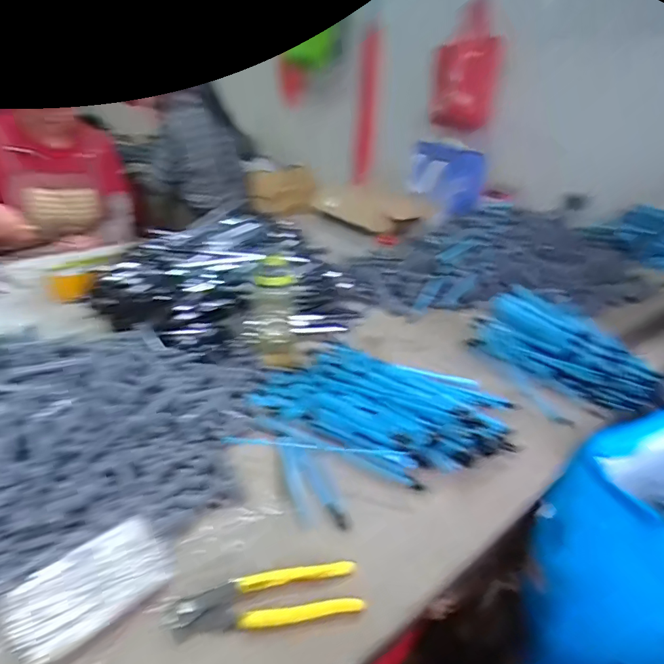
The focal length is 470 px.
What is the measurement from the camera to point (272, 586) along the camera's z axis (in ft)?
1.399

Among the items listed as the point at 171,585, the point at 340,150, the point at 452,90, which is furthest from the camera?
the point at 340,150

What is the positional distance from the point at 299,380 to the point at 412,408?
0.591 ft

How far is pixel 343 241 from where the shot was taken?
137.4cm

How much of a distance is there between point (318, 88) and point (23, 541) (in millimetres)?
2081

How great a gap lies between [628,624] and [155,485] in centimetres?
50.5

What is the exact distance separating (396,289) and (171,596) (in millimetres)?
714

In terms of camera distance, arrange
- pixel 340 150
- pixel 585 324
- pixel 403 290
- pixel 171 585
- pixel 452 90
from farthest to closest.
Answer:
pixel 340 150 → pixel 452 90 → pixel 403 290 → pixel 585 324 → pixel 171 585

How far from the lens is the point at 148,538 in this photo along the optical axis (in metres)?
0.462

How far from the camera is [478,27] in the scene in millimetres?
1511

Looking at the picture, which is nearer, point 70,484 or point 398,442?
point 70,484

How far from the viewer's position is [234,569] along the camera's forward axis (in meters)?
0.452

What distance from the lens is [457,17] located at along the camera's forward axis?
5.094ft

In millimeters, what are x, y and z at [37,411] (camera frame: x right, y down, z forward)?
(-329, 90, 520)

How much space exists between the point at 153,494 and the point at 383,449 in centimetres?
26.9

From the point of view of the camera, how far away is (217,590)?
0.414 metres

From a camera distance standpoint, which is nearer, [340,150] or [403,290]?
[403,290]

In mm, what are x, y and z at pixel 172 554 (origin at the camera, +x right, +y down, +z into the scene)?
(-156, 219, 454)

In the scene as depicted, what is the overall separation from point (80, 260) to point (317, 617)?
87.3 cm

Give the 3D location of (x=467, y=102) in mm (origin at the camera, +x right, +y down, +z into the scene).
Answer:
(476, -804, 1655)

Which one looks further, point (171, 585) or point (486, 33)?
point (486, 33)

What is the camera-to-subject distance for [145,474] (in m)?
0.525

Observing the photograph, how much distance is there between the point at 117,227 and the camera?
1420mm
